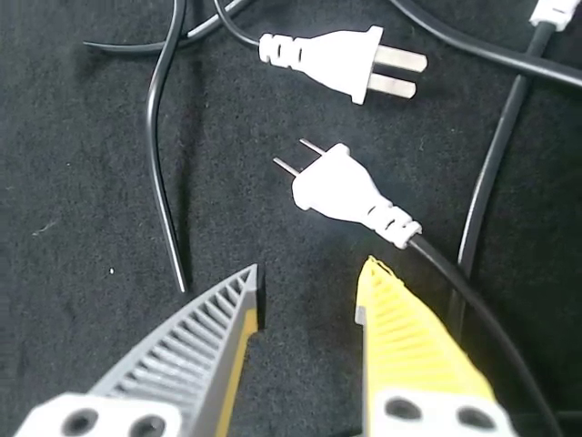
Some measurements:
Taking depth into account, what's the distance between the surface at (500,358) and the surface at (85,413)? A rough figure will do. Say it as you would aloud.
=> eleven centimetres
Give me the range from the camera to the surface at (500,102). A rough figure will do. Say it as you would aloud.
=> thirteen centimetres
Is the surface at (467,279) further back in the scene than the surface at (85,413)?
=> yes
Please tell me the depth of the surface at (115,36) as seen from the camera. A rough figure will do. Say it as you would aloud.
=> twenty centimetres
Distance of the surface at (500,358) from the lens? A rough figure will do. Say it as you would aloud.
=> twelve centimetres
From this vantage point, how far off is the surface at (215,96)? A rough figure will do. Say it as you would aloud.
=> seventeen centimetres
